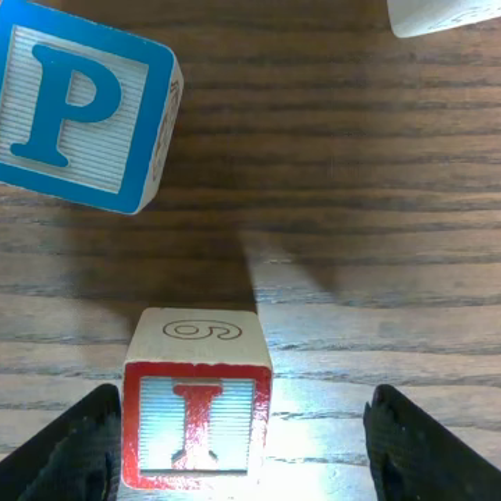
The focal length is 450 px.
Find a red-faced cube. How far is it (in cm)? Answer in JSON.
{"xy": [199, 362], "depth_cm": 8.8}
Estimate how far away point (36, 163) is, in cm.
7.8
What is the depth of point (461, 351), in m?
0.126
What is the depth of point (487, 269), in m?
0.121
